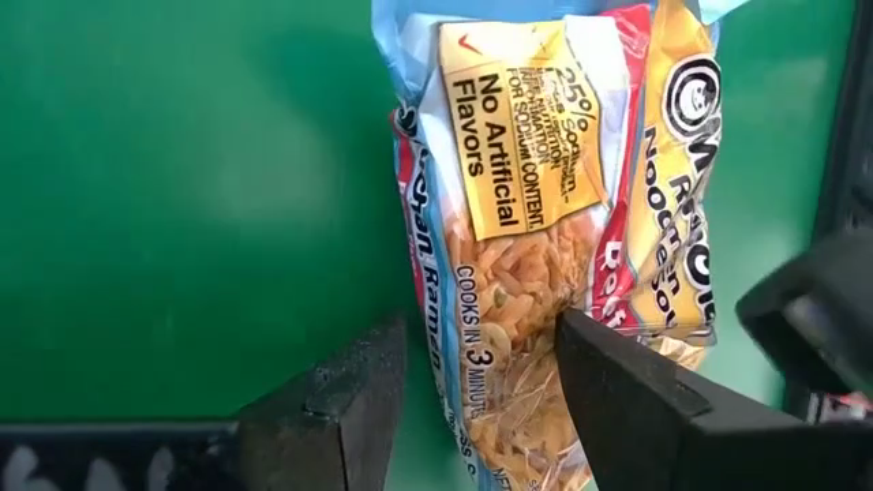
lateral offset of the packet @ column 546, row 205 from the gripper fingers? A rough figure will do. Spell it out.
one centimetre to the right
